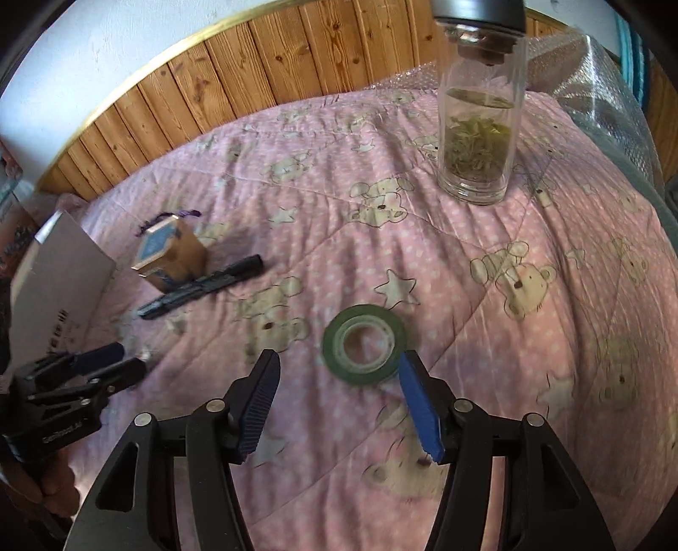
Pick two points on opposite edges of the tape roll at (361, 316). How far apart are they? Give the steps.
Physical span ≈ 4.8 cm
Edge pixels: (347, 382), (378, 306)
Span in the image = sqrt((378 - 347)^2 + (382 - 306)^2) = 82 px
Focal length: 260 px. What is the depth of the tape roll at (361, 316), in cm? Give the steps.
Distance from the camera = focal length * physical span / span in the image = 260 * 4.8 / 82 = 15.2 cm
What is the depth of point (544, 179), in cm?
19.5
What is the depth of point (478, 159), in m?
0.172
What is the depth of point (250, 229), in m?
0.228
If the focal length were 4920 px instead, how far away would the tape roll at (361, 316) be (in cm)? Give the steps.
Distance from the camera = focal length * physical span / span in the image = 4920 * 4.8 / 82 = 288.0 cm
